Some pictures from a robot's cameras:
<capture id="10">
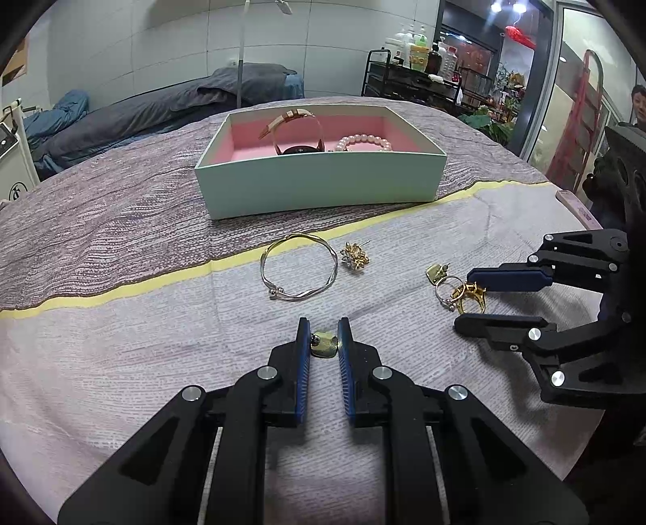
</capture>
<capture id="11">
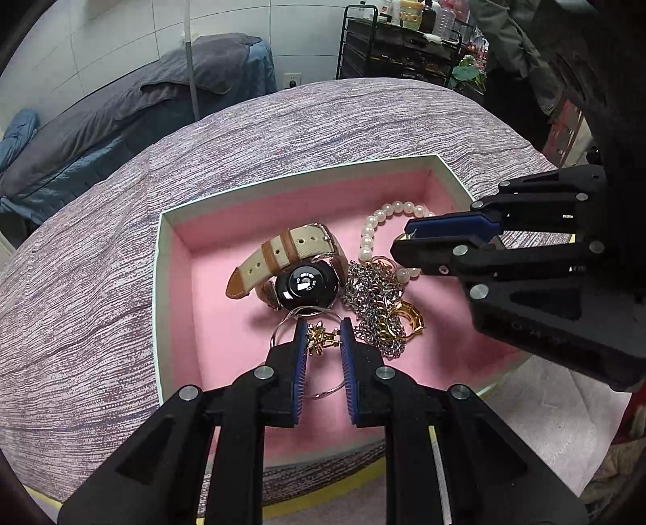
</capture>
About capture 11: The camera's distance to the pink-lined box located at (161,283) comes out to 0.115 m.
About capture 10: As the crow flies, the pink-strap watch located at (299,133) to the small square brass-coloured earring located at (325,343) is 0.254 m.
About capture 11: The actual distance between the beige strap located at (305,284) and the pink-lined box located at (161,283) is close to 0.085 m.
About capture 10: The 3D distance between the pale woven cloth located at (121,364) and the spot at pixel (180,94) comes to 0.901 m.
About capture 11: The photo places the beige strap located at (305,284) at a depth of 0.150 m.
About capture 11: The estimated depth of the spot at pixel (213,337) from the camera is 0.143 m.
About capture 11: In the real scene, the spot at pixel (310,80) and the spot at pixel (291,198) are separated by 1.299 m, point to point.
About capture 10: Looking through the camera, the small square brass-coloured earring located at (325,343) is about 0.119 m away.
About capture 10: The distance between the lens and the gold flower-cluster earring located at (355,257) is 0.149 m.
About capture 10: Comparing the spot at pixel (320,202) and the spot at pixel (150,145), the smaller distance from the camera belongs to the spot at pixel (320,202).
